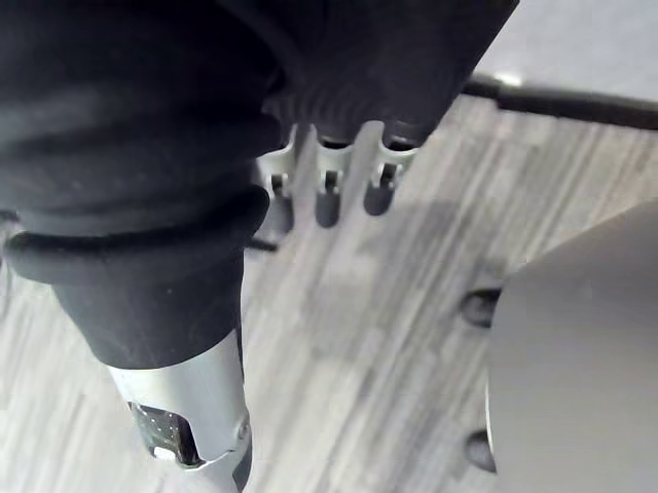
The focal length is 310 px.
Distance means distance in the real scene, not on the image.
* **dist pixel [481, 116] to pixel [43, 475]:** 152.9 cm
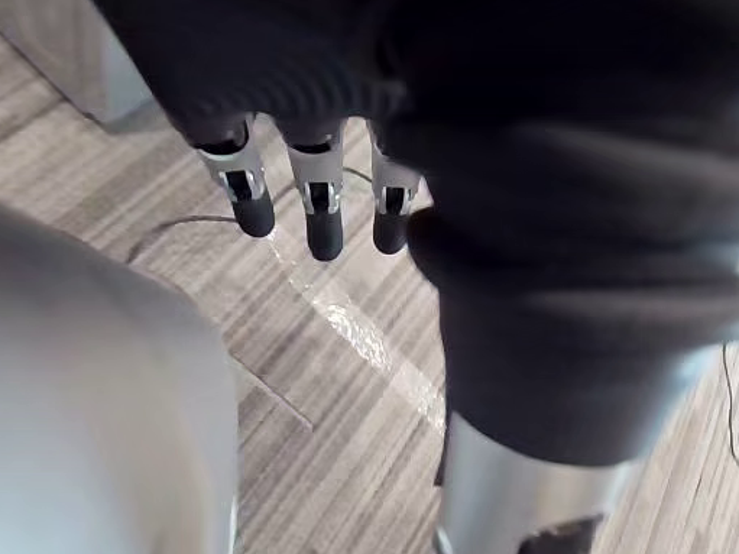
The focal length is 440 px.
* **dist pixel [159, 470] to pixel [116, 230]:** 44.9 cm
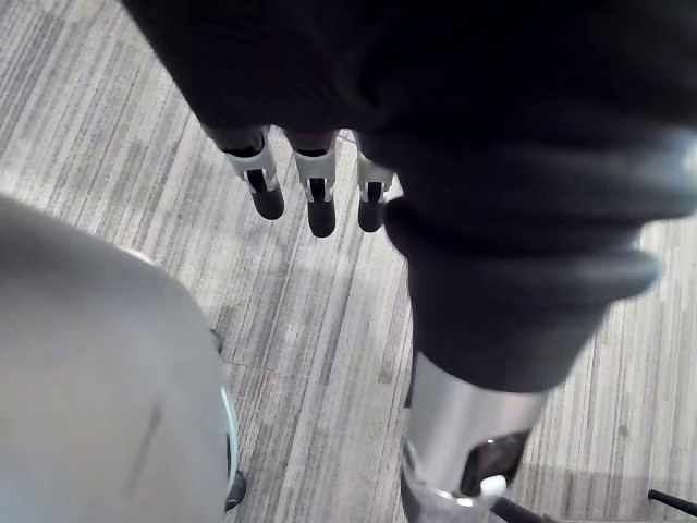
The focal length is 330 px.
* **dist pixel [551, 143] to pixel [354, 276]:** 53.0 cm
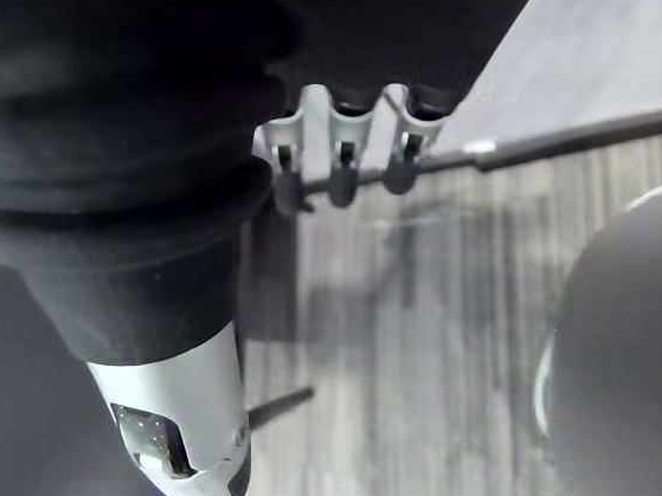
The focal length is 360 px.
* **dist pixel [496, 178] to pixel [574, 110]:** 13.0 cm
